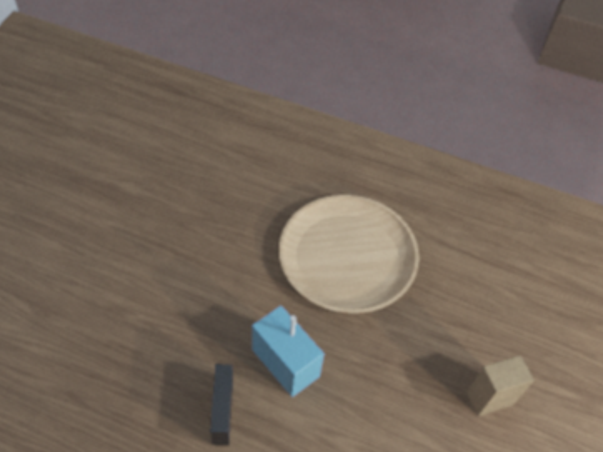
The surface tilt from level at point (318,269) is 0 deg.
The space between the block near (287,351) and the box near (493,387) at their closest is 20.5cm.
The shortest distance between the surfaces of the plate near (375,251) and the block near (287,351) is 5.9cm.
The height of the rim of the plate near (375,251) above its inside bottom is 1.7cm.
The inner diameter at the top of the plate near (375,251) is 20.2cm.
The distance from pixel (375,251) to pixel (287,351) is 25.9cm.
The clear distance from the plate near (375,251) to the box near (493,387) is 16.1cm.
